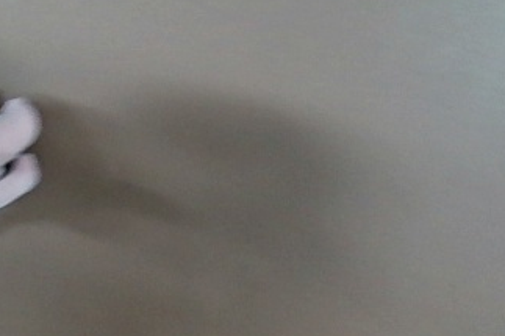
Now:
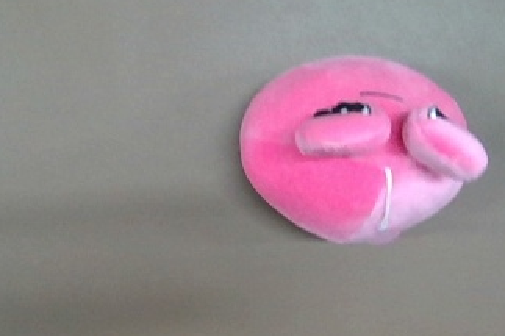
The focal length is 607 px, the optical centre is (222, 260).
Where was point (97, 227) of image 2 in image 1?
[382, 230]
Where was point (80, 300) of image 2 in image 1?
[326, 297]
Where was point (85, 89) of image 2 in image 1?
[439, 76]
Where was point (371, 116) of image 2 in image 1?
out of view
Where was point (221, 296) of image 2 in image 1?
out of view
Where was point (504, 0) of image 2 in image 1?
out of view
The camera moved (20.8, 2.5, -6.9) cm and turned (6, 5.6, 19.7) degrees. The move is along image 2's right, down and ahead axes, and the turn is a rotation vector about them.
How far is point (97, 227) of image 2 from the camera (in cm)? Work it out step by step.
Match in image 1: (382, 230)
Lens distortion: small
Without the rotation = (382, 230) rotated by (-6, -5.6, -19.7) degrees = (312, 251)
Disparity in x = 312 − 97 = 215 px
Pixels from centre = 312 − 222 = 90 px
Depth = (focal length × move right − pixels from centre × move ahead) / disparity = (607 × 20.8 − 90 × (-6.9)) / 215 = (12625.6 − (-621)) / 215 = 13246.6 / 215 = 61.6 cm
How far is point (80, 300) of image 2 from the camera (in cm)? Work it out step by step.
Match in image 1: (326, 297)
Lens distortion: small
Without the rotation = (326, 297) rotated by (-6, -5.6, -19.7) degrees = (285, 332)
Disparity in x = 285 − 80 = 205 px
Pixels from centre = 285 − 222 = 63 px
Depth = (focal length × move right − pixels from centre × move ahead) / disparity = (607 × 20.8 − 63 × (-6.9)) / 205 = (12625.6 − (-434.7)) / 205 = 13060.3 / 205 = 63.7 cm
